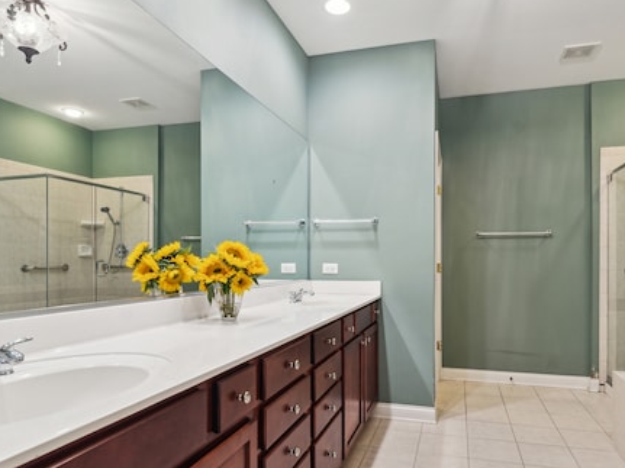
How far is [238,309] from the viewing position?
5.55ft

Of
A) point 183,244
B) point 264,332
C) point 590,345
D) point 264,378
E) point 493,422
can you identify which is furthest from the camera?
point 590,345

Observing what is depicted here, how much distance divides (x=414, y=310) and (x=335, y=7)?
1921 millimetres

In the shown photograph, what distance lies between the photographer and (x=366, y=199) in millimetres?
2792

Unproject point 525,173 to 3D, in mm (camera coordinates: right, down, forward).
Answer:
(1839, -518, 3339)

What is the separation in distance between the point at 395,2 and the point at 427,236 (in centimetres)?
140

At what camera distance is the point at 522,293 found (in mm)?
3289

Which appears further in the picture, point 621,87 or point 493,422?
point 621,87

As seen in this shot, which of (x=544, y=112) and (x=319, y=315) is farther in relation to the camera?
(x=544, y=112)

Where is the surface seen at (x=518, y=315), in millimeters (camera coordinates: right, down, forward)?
(1778, 702, 3284)

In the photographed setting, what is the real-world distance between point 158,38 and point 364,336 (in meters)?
1.74

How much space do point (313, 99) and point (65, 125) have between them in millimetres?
1967

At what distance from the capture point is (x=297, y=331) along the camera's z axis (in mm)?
1388

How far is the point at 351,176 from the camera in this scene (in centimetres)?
284

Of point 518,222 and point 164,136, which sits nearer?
point 164,136

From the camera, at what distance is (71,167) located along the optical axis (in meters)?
1.30

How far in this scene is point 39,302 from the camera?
1.20m

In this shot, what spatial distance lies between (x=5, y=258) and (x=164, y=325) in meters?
0.60

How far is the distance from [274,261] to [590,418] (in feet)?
7.76

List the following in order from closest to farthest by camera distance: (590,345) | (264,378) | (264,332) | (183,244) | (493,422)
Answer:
(264,378)
(264,332)
(183,244)
(493,422)
(590,345)

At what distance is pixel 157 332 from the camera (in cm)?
145

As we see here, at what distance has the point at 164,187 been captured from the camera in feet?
5.32

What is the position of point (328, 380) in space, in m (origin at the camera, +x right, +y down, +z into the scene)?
(0.07, 0.63, 1.69)
